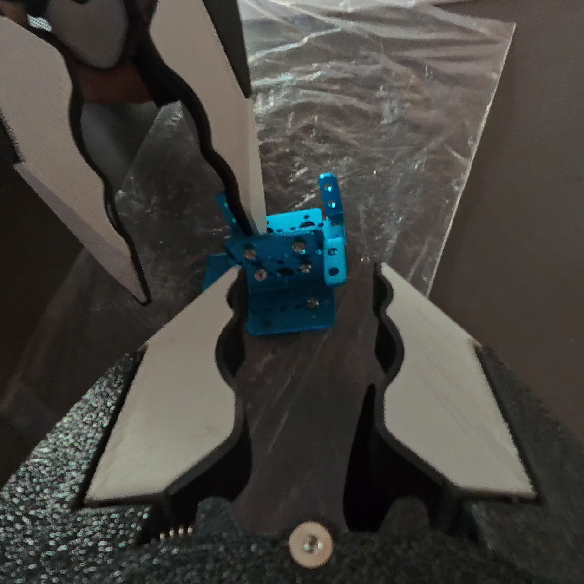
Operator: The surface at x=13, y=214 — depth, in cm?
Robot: About 22.0 centimetres.
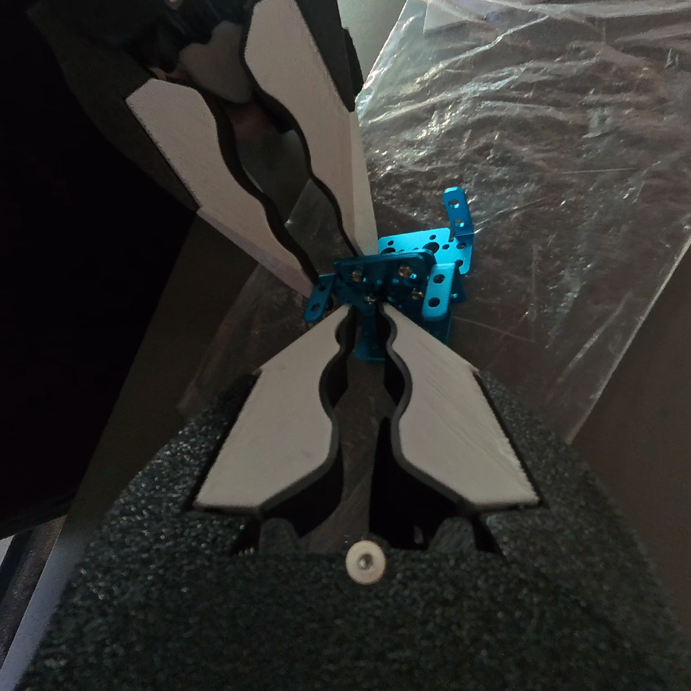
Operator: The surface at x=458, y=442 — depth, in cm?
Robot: About 7.4 centimetres.
